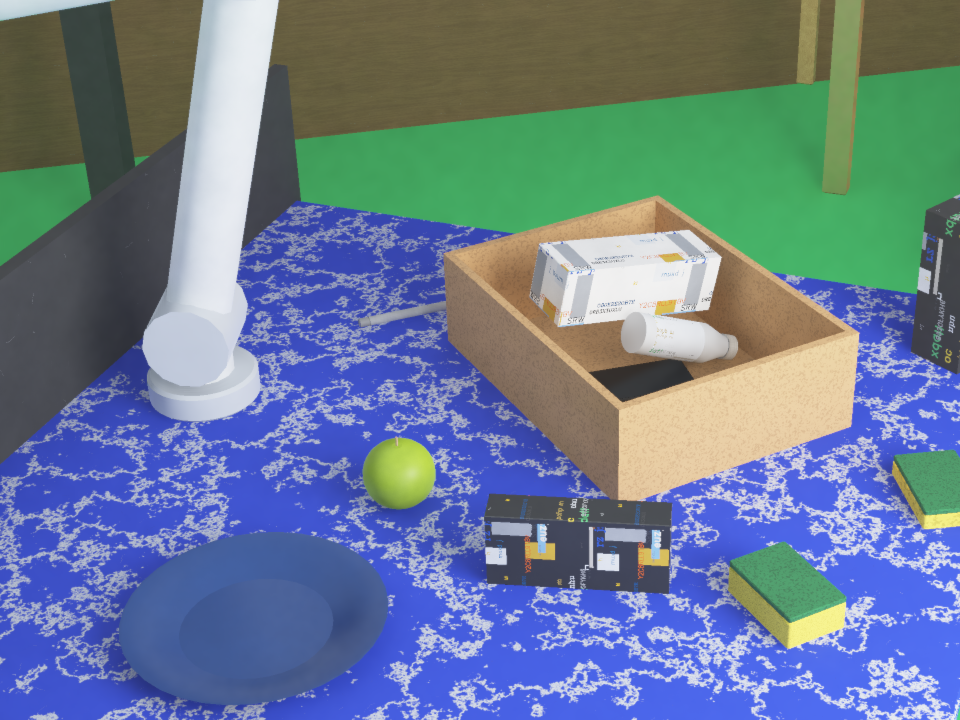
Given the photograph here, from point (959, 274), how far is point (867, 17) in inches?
105.18

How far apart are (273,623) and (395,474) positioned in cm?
20.9

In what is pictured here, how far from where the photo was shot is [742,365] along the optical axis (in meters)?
1.770

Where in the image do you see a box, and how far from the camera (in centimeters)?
(623, 277), 191.0 centimeters

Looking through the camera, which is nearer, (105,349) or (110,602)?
(110,602)

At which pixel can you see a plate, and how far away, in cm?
(253, 618), 162.9 cm

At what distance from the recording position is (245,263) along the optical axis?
2.272 m

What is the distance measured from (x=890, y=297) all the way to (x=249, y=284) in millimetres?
821

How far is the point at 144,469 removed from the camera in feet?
6.107

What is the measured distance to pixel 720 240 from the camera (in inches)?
79.34

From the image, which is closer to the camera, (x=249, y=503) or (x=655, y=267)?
(x=249, y=503)

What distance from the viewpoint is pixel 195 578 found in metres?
1.674

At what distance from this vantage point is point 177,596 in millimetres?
1653

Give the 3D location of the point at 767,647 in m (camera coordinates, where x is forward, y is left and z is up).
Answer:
(1.571, -0.266, -0.266)

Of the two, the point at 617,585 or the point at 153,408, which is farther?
the point at 153,408

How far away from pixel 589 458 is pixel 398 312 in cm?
42.0

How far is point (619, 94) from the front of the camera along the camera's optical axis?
439.1 centimetres

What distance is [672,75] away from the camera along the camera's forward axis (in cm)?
439.2

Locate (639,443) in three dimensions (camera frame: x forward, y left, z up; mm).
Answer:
(1740, -163, -86)
